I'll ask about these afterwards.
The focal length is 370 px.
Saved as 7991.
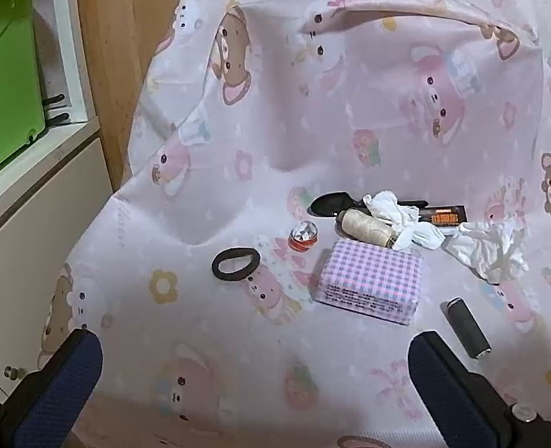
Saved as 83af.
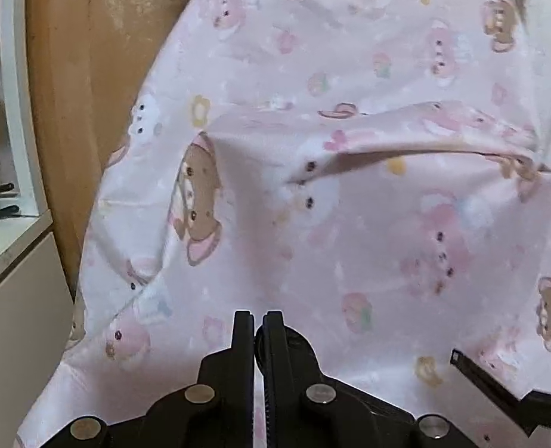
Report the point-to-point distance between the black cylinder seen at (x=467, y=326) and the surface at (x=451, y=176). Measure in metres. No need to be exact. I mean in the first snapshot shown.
0.15
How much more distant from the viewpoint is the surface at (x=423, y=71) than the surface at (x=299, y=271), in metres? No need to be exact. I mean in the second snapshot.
0.13
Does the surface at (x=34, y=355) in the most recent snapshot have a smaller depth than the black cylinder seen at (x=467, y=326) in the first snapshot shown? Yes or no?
no
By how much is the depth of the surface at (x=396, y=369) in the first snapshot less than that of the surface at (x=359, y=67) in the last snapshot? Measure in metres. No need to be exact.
0.18
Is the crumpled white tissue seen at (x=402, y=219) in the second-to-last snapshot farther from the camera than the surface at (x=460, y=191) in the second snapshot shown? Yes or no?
yes
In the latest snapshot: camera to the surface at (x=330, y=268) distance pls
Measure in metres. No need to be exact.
0.26
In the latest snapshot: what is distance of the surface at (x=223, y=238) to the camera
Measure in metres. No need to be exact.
0.26
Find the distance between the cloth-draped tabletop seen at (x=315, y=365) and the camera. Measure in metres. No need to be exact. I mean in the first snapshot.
0.23
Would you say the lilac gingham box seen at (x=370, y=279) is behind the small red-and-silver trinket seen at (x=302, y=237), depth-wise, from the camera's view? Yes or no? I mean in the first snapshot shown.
no
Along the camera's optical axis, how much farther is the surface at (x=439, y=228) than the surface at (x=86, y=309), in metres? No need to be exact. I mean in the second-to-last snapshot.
0.08
